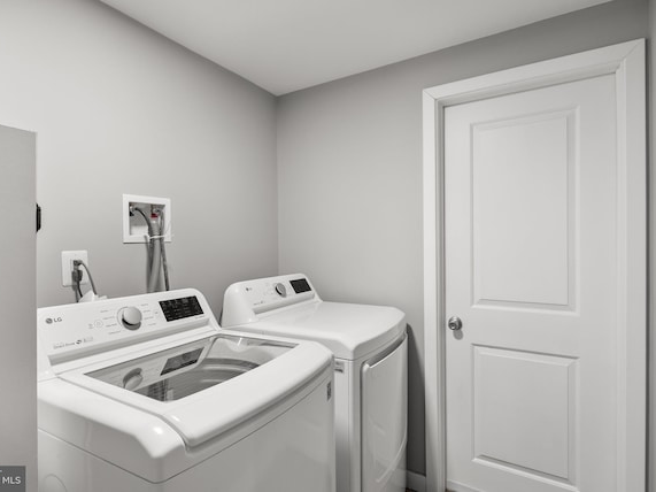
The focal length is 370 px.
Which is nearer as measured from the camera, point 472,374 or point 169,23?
point 169,23

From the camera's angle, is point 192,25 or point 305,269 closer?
point 192,25

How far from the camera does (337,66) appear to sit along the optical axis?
2070mm

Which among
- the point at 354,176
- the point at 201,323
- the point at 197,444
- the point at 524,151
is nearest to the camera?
the point at 197,444

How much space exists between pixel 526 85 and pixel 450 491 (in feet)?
6.84

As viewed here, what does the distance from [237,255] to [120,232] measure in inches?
27.4

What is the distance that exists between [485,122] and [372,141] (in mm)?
588

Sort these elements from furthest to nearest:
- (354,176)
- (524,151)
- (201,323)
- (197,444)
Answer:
(354,176) > (524,151) > (201,323) > (197,444)

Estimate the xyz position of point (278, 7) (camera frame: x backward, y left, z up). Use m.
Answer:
(-1.54, 0.21, 1.00)

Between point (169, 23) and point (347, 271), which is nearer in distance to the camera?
point (169, 23)

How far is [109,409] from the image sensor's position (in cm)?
79

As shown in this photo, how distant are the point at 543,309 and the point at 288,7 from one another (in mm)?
1789

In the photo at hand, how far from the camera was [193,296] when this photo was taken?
62.1 inches

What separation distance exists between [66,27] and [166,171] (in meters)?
0.63

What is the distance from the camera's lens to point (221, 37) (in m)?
1.75

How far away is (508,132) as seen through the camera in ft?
6.10

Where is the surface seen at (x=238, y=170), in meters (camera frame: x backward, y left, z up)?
(-2.13, 0.52, 0.44)

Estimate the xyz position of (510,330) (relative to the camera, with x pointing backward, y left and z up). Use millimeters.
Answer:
(-1864, -900, -418)

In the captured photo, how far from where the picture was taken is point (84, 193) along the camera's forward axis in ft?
4.60

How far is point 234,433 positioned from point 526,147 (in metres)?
1.78

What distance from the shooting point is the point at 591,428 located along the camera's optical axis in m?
1.71

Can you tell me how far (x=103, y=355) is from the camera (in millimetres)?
1172

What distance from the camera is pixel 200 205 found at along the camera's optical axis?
6.18ft
